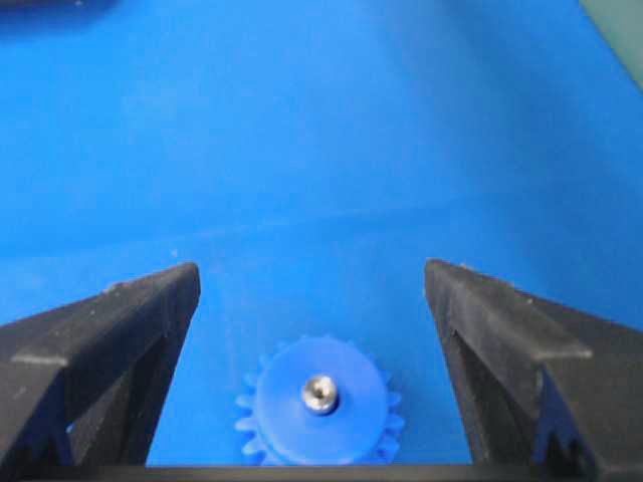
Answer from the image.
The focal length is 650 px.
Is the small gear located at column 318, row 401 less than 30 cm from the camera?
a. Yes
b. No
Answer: a.
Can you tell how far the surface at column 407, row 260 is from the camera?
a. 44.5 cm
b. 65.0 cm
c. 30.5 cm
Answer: c.
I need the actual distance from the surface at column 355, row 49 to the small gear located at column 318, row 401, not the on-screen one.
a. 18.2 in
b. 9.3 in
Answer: b.
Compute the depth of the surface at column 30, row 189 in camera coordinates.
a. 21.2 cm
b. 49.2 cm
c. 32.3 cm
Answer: c.
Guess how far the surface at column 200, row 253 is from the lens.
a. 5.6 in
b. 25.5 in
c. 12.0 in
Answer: c.
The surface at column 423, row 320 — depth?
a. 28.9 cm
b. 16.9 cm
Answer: a.
